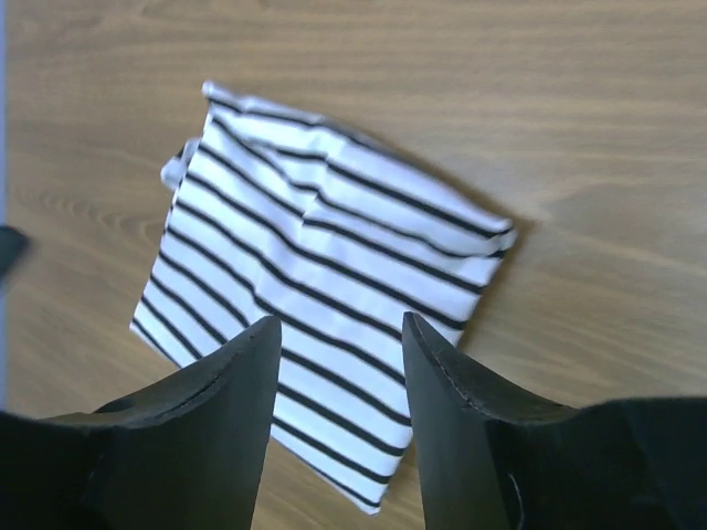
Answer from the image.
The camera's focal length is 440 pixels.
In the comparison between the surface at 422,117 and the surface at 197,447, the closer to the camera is the surface at 197,447.
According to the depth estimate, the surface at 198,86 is 309 mm from the camera.
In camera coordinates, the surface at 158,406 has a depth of 73 mm.
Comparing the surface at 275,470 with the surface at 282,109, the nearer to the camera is the surface at 282,109.
